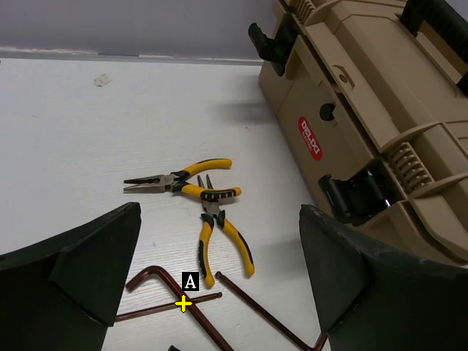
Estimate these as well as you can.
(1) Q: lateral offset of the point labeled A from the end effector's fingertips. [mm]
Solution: My estimate is 47 millimeters left.
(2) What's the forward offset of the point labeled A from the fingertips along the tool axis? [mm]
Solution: About 17 millimeters.
